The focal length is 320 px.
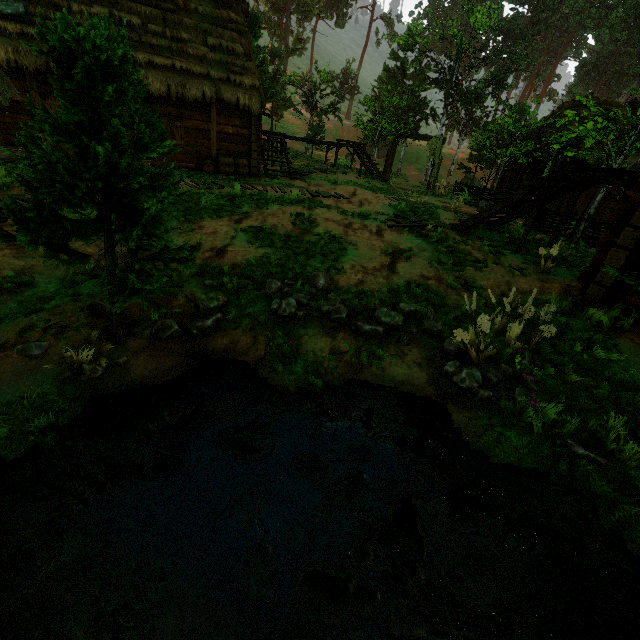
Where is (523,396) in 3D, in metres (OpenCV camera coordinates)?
(3.03, 1.14, 4.76)

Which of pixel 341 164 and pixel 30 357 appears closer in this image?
pixel 30 357

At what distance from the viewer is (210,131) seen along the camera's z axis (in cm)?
1530

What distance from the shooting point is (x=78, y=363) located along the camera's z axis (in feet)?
13.8

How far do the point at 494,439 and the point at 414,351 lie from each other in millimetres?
1920

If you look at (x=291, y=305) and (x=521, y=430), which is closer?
(x=521, y=430)

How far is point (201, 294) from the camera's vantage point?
236 inches

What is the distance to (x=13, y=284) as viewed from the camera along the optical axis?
17.9 feet

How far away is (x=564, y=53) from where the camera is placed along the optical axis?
50.9 metres

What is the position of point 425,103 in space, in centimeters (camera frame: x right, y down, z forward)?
(975, -2000, 2956)

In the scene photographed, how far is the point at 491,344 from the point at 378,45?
63.9m

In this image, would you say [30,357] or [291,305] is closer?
[30,357]

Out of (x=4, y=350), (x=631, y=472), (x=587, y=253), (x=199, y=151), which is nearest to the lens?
(x=631, y=472)

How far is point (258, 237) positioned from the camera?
8.53 metres

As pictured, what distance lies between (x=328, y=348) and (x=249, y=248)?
394 cm

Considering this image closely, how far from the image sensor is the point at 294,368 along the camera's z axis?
5.15 metres

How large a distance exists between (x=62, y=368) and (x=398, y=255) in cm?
748

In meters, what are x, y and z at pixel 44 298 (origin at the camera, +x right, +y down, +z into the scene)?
(-4.60, -0.36, 5.34)

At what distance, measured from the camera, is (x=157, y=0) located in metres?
14.2

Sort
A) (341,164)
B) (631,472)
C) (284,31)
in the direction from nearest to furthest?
(631,472) < (341,164) < (284,31)

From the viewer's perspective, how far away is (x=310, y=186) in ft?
54.8

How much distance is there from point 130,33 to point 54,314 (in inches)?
577

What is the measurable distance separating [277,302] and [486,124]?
34585mm
